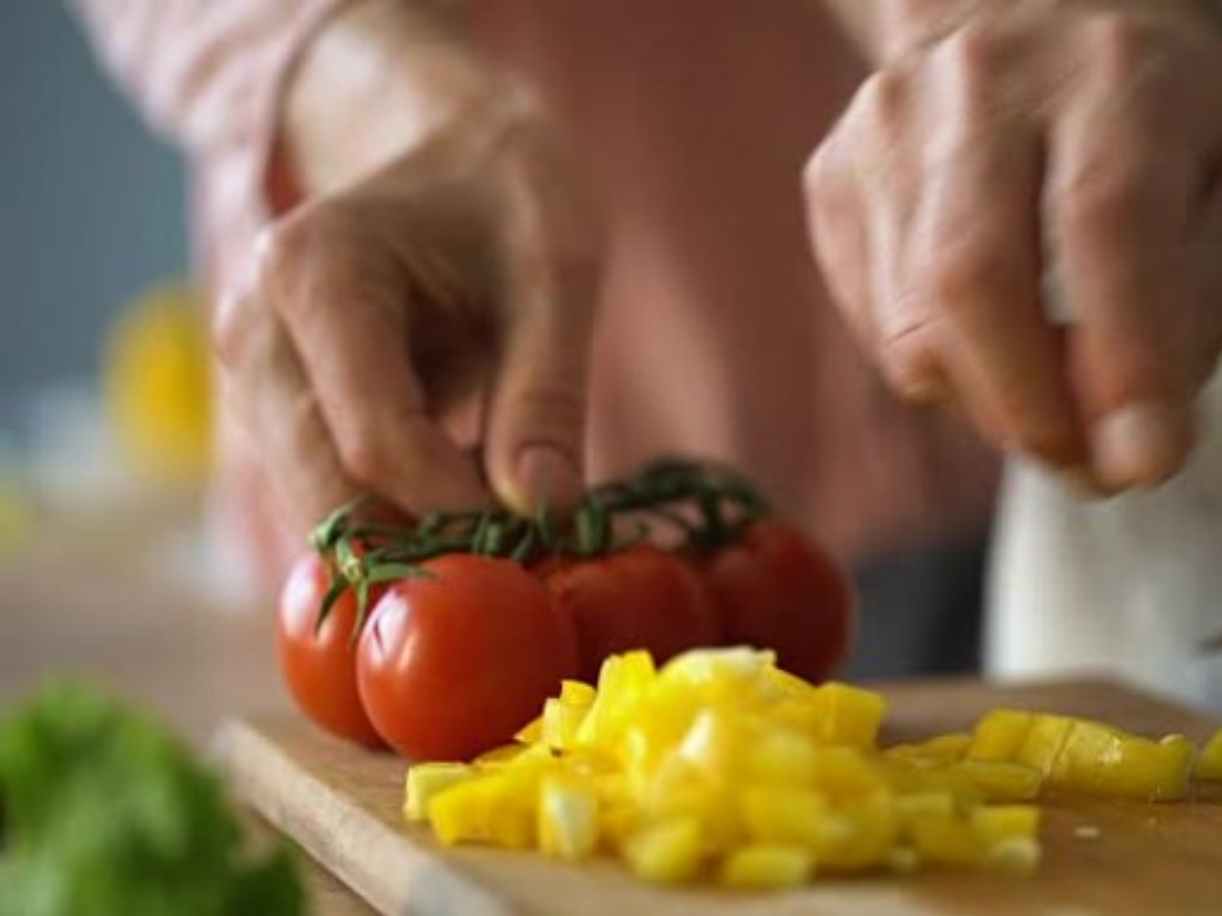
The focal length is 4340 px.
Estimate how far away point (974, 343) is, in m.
0.873
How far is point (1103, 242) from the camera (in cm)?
86.4
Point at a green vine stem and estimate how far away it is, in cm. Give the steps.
Position in the image: (539, 534)
Endpoints: (324, 558), (759, 496)
Apparent span = sqrt((759 - 324)**2 + (558 - 496)**2) = 439 px
Physical span ~ 10.2 cm
Distance = focal length * physical span / apparent span = 4340 * 10.2 / 439 = 100.8 cm
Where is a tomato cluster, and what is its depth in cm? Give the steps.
Position in the image: (546, 603)
Endpoints: (283, 651), (828, 556)
Apparent span = sqrt((828 - 283)**2 + (651 - 556)**2) = 553 px
Physical span ~ 12.5 cm
Distance = focal length * physical span / apparent span = 4340 * 12.5 / 553 = 98.1 cm
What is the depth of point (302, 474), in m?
1.044
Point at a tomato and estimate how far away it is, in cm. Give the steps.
Position in the image: (462, 656)
Endpoints: (371, 718), (548, 599)
Apparent span = sqrt((548 - 371)**2 + (718 - 599)**2) = 213 px
Physical span ~ 4.6 cm
Distance = focal length * physical span / apparent span = 4340 * 4.6 / 213 = 93.7 cm
